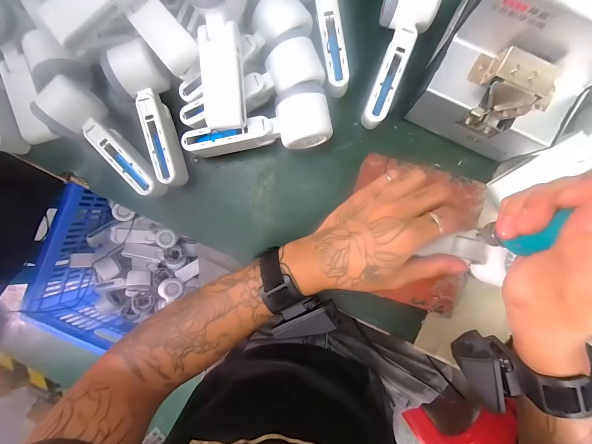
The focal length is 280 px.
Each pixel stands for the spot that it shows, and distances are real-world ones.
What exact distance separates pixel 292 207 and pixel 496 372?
0.809ft

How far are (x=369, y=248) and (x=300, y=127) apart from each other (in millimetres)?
157

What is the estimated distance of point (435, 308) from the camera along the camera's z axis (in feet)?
0.974

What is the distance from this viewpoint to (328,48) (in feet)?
1.009

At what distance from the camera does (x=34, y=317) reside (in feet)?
2.116

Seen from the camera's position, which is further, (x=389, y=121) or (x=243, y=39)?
(x=389, y=121)

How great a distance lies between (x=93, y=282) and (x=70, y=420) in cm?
69.3

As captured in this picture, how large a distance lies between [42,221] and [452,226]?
0.809m

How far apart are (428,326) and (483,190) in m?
0.164

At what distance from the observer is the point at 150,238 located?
0.762 m

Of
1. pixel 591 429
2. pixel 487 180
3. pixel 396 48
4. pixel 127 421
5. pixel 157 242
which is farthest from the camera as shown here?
pixel 157 242

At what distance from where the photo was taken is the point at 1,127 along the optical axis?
1.075 feet

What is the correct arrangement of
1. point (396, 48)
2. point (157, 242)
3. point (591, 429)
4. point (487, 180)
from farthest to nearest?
point (157, 242), point (487, 180), point (396, 48), point (591, 429)

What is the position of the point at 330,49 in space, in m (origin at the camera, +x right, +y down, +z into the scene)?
(0.038, -0.186, 0.307)

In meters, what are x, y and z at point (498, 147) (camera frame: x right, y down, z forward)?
(0.210, -0.077, 0.296)

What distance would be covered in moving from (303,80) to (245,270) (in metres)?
0.212

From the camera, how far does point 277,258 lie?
282 millimetres

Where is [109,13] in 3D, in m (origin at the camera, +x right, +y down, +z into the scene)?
(-0.189, -0.211, 0.288)

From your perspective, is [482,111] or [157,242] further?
[157,242]

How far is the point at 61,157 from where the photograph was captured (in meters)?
0.361

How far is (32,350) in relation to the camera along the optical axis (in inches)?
38.84

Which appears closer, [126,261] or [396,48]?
[396,48]

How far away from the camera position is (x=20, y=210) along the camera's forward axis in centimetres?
56.4
